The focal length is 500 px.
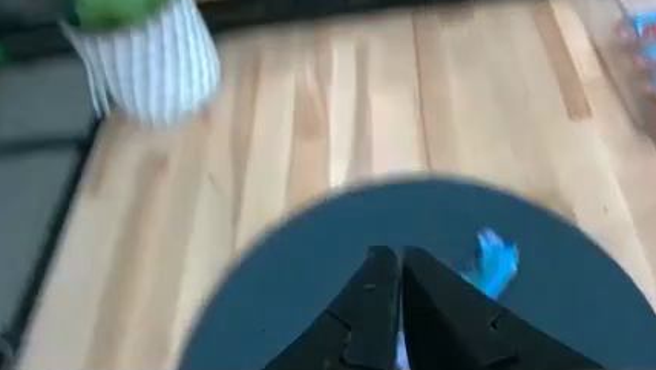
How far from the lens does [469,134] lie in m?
0.491

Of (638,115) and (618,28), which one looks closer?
(638,115)

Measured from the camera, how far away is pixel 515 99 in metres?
0.505

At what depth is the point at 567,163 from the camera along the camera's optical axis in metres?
0.448

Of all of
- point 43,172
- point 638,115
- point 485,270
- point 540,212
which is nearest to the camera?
point 485,270

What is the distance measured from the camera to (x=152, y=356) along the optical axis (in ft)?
1.398

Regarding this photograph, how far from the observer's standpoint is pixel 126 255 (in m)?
0.491

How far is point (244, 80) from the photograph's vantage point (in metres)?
0.605

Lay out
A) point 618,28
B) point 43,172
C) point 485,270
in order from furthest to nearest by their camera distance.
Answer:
point 43,172 > point 618,28 > point 485,270

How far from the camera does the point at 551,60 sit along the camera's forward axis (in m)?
0.524

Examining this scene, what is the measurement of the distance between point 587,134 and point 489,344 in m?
0.465

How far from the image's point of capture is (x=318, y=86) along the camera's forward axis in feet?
1.879

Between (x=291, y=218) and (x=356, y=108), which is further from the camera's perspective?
(x=356, y=108)

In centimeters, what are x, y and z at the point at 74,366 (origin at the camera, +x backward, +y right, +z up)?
(-43.6, -21.5, -15.4)

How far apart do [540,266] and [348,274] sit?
6.24 inches

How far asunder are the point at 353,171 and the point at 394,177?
4.3 centimetres

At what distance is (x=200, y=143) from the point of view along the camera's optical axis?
21.96 inches

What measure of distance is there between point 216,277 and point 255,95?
0.226 metres

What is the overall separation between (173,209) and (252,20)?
0.906 feet

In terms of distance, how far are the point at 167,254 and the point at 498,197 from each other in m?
0.312

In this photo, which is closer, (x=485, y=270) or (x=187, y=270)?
(x=485, y=270)

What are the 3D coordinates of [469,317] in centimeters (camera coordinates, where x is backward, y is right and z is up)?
(-7.1, 2.1, -1.9)

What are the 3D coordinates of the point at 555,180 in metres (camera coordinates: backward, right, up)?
(-0.441, 0.208, 0.004)
